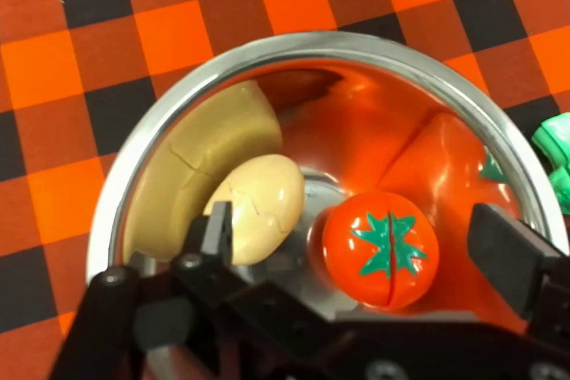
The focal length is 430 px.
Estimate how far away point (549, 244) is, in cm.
12.7
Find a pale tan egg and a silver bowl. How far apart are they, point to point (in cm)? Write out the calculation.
Pale tan egg: at (267, 206), depth: about 21.2 cm
Silver bowl: at (326, 45), depth: about 19.6 cm
Offset in the image plane: about 7.9 cm
Depth offset = 21.2 - 19.6 = 1.6 cm
Total distance = sqrt(offset in the image plane^2 + depth offset^2) = sqrt(7.9^2 + 1.6^2) = 8.1 cm
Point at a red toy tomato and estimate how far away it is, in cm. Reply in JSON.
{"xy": [381, 250], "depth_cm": 21.5}
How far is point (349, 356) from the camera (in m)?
0.07
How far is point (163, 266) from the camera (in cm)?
21.8
